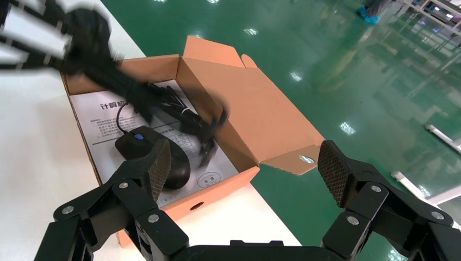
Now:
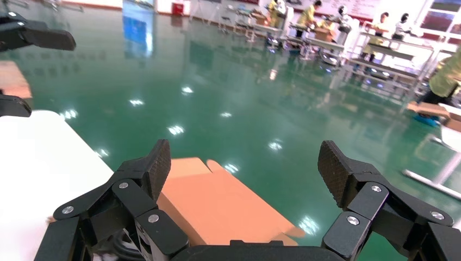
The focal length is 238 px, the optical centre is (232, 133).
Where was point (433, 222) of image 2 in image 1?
on the gripper
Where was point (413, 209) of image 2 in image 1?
on the gripper
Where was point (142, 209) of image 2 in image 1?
on the gripper
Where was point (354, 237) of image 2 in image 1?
on the gripper
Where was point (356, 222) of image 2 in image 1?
on the gripper
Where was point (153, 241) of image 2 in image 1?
on the gripper
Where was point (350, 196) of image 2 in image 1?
on the gripper
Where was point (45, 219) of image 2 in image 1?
[55, 82]
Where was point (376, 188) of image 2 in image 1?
on the gripper
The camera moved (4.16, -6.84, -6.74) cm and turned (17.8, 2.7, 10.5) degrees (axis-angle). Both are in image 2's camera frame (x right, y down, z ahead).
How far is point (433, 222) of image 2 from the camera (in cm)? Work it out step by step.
Match in image 1: it moves with the camera, so can't triangulate
Depth by eye ~ 8.2 cm
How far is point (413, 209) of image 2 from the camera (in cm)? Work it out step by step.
Match in image 1: it moves with the camera, so can't triangulate
Depth by eye ~ 8.7 cm
